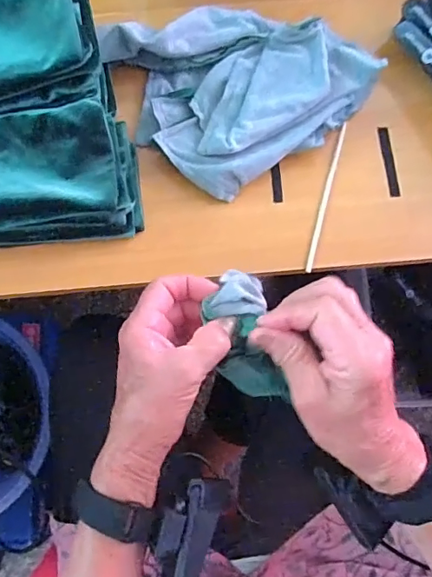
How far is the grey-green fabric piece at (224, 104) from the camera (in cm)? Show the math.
Edge pixels: (102, 59), (386, 59)
Real span ≈ 27.5 cm
Span in pixels = 386 - 102 = 284 px
Focal length ≈ 490 px
Distance = focal length * real span / span in pixels = 490 * 27.5 / 284 = 47.4 cm
